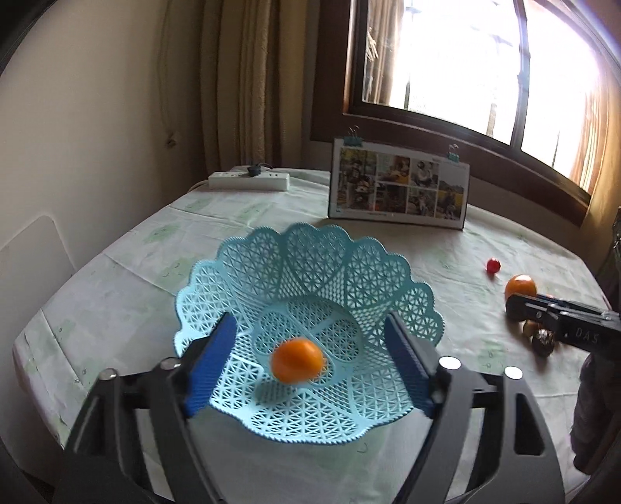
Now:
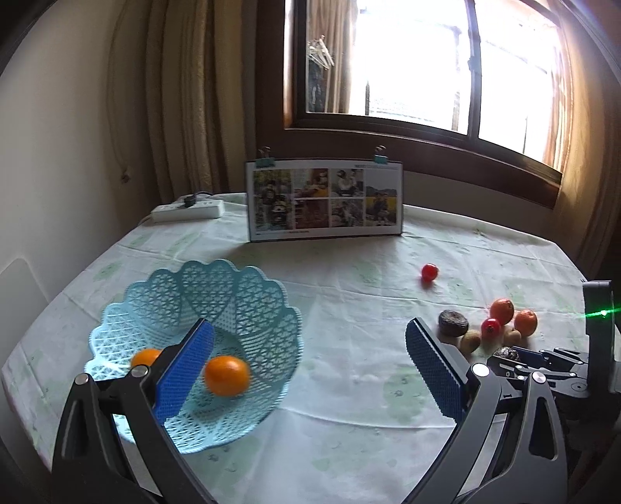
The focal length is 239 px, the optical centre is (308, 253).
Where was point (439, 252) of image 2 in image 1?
[495, 250]
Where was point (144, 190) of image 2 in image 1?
[189, 157]
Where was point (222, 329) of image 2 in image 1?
[329, 300]
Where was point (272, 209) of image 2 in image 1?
[356, 188]
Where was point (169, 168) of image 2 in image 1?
[218, 138]
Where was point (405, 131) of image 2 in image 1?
[451, 132]
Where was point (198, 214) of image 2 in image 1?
[264, 184]
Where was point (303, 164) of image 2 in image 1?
[388, 150]
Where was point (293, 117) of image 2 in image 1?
[349, 103]
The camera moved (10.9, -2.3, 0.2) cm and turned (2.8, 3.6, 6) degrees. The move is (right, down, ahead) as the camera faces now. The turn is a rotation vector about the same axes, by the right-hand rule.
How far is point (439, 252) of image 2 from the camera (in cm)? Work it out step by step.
In image 1: (495, 250)
Lens distortion: too large to triangulate
Depth by eye: about 39.7 cm
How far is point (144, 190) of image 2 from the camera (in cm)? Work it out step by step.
In image 1: (189, 157)
Lens distortion: too large to triangulate
Depth by eye: about 73.2 cm
